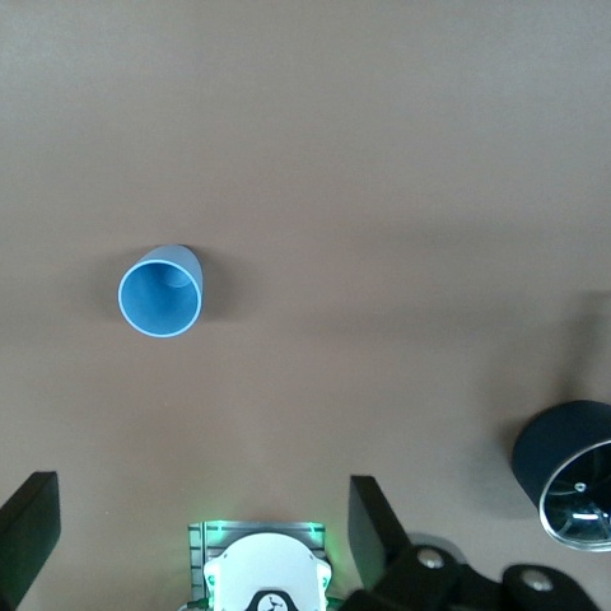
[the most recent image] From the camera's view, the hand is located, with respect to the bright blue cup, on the right.
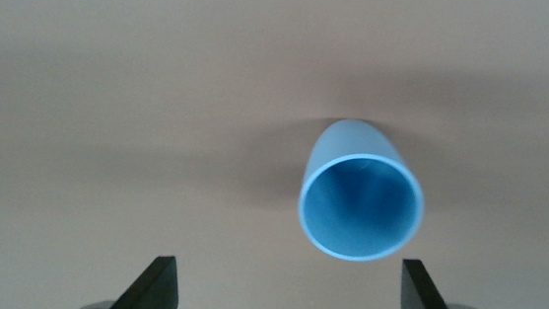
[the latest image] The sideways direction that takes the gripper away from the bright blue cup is left.
